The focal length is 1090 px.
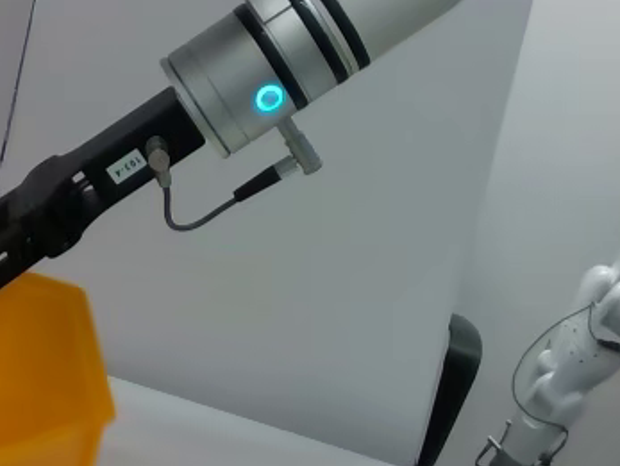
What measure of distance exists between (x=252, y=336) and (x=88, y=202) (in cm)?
38.7

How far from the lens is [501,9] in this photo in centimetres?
86.0

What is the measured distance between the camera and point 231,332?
89.6 centimetres

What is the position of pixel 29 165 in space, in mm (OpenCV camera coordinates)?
(-237, -58, 906)

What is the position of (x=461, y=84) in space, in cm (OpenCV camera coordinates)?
(11.9, -11.7, 86.7)

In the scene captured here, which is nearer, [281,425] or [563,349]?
[281,425]

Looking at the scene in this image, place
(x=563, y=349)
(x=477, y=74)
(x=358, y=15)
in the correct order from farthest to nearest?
(x=563, y=349)
(x=477, y=74)
(x=358, y=15)

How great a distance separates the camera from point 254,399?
89.6 cm

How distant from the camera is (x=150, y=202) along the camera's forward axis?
35.32 inches

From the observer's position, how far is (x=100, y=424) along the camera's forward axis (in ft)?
1.838

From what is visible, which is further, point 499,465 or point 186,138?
point 499,465

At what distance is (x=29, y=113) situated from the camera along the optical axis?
90.2 cm

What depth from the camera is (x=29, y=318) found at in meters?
0.573

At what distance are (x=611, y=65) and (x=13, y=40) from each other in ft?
5.812

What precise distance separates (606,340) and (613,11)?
32.33 inches

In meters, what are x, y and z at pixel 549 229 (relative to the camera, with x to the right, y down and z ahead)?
(0.522, -0.008, 2.445)

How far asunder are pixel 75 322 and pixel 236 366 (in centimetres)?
34.3

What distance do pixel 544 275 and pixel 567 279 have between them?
49mm

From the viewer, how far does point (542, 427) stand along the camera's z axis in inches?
77.75

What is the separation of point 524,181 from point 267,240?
164.2 centimetres

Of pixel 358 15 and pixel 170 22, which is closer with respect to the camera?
pixel 358 15

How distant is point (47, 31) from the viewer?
89.5 centimetres

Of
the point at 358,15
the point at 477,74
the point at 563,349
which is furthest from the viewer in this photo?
the point at 563,349
